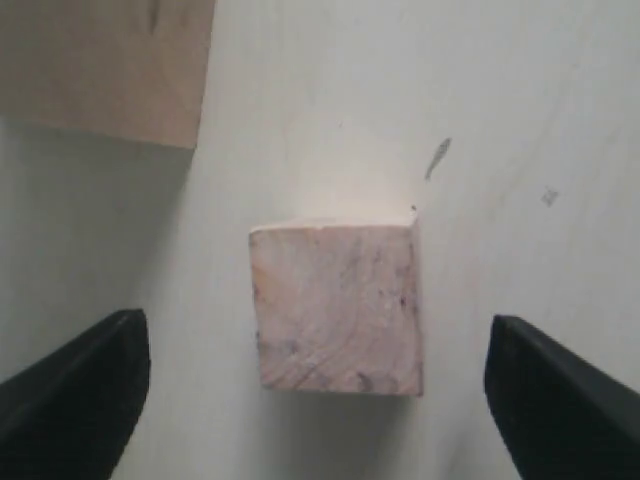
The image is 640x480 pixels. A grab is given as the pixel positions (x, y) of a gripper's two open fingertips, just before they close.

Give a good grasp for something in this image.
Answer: [[244, 257], [475, 308]]

